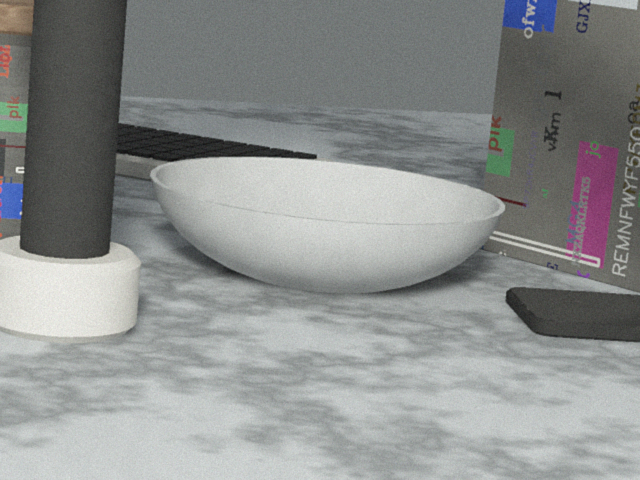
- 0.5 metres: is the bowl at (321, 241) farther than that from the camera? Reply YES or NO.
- YES.
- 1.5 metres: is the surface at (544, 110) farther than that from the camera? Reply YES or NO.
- NO.
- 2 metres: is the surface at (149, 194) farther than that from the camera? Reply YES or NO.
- NO.
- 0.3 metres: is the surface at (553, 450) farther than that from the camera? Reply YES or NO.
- YES.
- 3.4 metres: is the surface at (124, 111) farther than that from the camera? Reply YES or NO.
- NO.
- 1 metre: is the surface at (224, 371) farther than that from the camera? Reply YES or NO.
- NO.
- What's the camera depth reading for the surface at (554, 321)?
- 0.824 metres.
